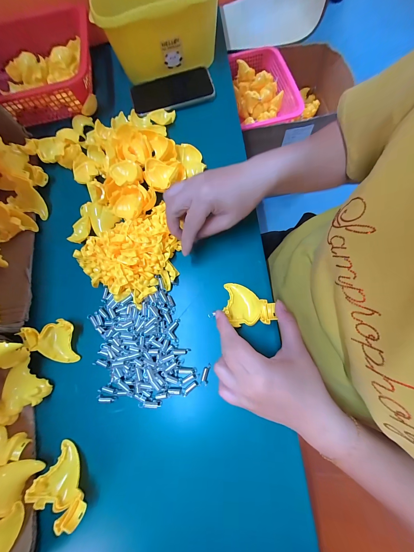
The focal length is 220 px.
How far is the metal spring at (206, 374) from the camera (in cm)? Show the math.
Edges: (209, 363), (205, 384)
Real size: about 2.8 cm
Apparent size = sqrt((209 - 205)^2 + (384 - 363)^2) = 21 px
Distance from the camera = focal length * real size / apparent size = 220 * 2.8 / 21 = 29.3 cm
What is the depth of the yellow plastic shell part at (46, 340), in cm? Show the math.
Edges: (19, 334), (72, 334)
Real size: about 7.1 cm
Apparent size = 72 - 19 = 53 px
Distance from the camera = focal length * real size / apparent size = 220 * 7.1 / 53 = 29.5 cm
